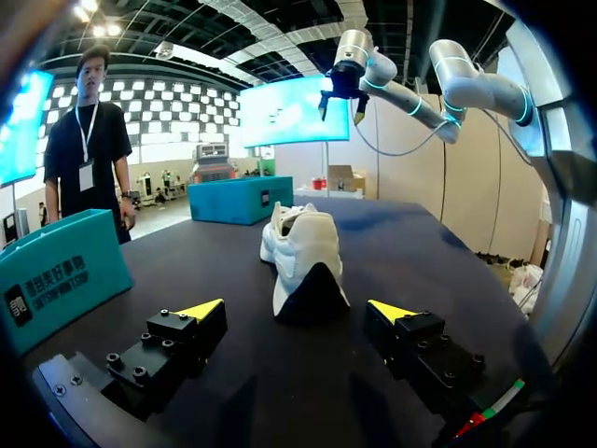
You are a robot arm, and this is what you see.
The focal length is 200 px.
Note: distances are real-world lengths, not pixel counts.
(1) Give me the direct distance from the spot at (x=214, y=168) to the spot at (x=160, y=127).
Solution: 4.71 m.
(2) Give the 3D distance separating the spot at (x=215, y=154) and the spot at (x=367, y=114).
Solution: 2.54 m.
(3) How far back from the lens is the spot at (x=212, y=108)?
Solution: 6.41 m.
